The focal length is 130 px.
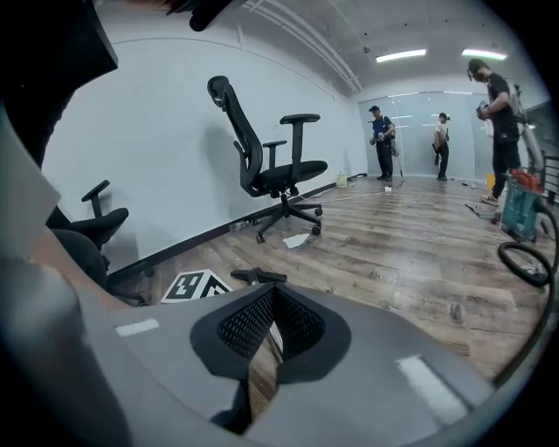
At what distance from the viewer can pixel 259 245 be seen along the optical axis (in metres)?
0.833

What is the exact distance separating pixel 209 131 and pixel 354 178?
3.505 m

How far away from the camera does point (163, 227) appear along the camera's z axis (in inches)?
32.17

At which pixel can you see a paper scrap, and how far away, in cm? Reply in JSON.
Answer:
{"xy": [297, 241], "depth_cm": 79.4}

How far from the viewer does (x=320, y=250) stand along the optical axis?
0.657 metres

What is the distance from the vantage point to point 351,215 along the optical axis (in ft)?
3.287

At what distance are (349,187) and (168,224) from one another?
2.597 metres

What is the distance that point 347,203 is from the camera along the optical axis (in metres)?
1.307

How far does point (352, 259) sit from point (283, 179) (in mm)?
554

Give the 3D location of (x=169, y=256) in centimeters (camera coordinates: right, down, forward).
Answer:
(-83.1, 28.9, 84.9)

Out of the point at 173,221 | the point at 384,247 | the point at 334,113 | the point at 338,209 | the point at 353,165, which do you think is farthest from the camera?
the point at 353,165

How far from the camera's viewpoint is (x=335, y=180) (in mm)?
2482

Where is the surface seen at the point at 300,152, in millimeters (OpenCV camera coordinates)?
(132, -371, 678)

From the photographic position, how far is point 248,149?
751mm

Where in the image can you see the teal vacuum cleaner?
(524, 205)

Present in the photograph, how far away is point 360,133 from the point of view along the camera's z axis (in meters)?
3.088

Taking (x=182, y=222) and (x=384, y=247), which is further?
(x=182, y=222)

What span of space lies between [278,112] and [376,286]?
188.2 cm

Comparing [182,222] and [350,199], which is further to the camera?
[350,199]
